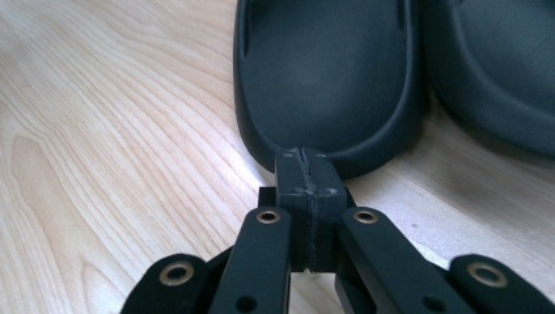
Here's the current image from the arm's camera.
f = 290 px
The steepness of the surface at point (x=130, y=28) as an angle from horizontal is 0°.
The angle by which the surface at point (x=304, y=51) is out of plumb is 76°.
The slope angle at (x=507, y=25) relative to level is 2°.
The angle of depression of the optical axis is 59°.
